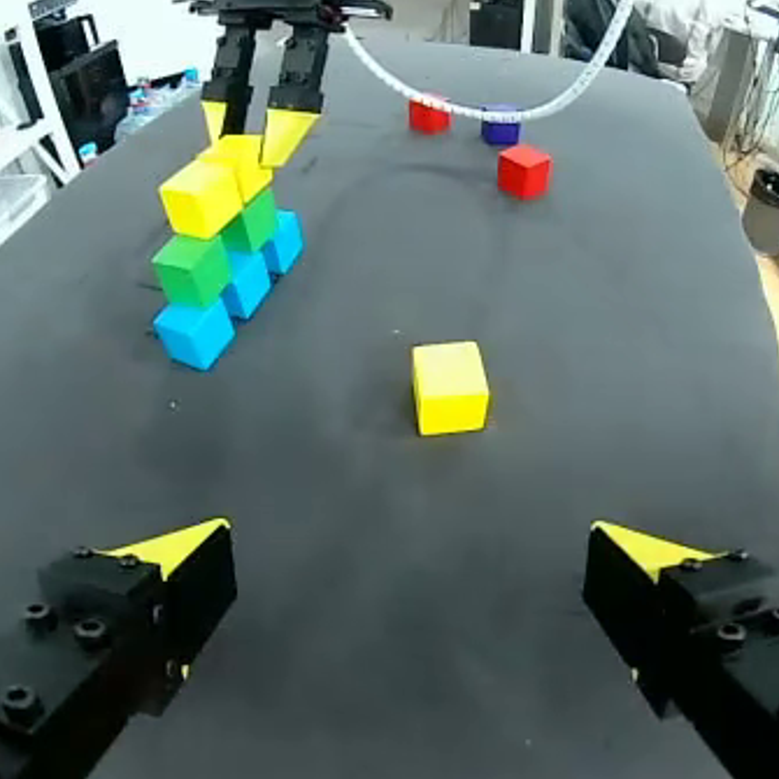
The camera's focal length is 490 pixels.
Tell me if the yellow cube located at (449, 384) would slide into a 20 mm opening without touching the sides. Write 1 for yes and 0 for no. 0
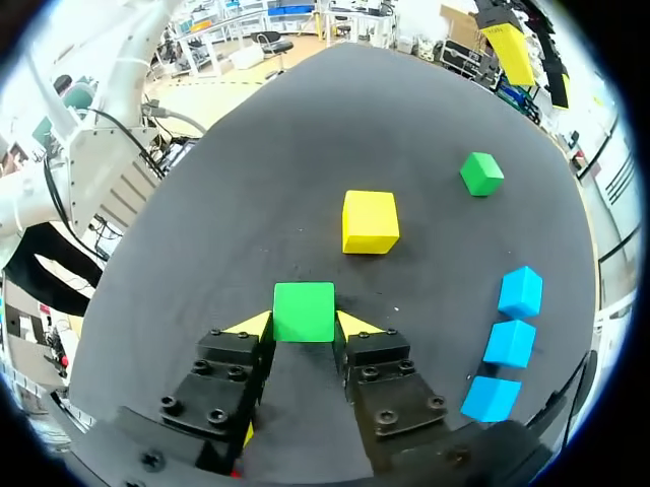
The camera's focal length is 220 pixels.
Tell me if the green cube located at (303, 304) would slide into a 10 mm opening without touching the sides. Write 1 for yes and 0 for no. 0
